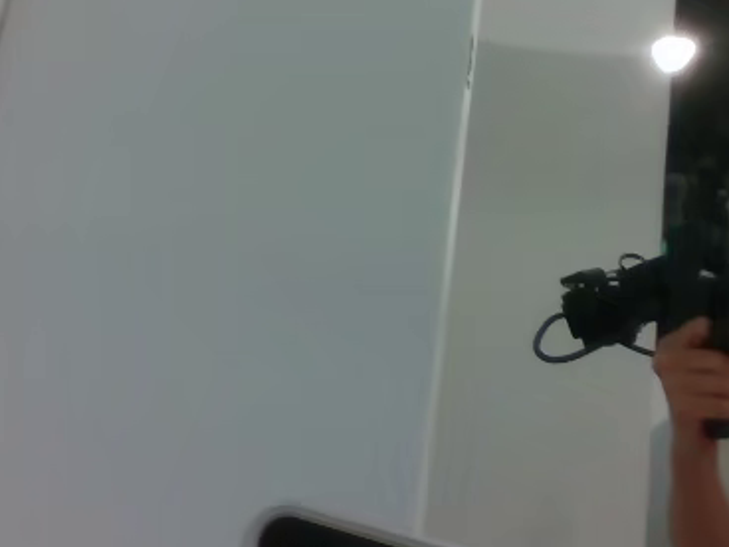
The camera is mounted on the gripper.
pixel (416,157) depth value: 36.0in
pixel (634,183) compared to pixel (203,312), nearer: pixel (203,312)
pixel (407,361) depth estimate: 34.0in
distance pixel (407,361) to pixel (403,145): 6.7in
